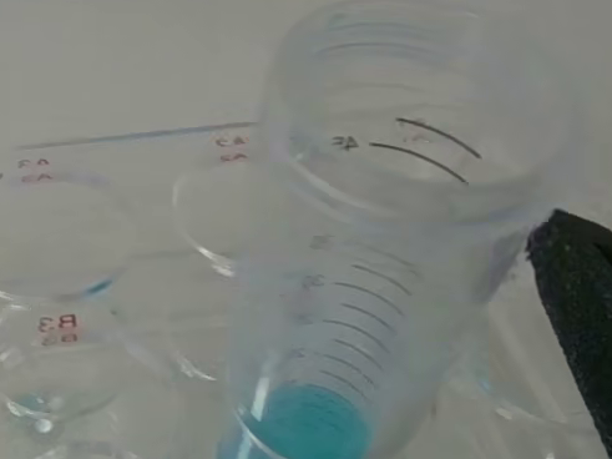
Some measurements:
[INFO] the spot at pixel <192, 443> depth (from camera): 192mm.
[INFO] the spot at pixel <29, 316> depth value: 207mm.
[INFO] the spot at pixel <69, 450> depth: 184mm.
[INFO] depth reading for the spot at pixel <19, 318>: 206mm.
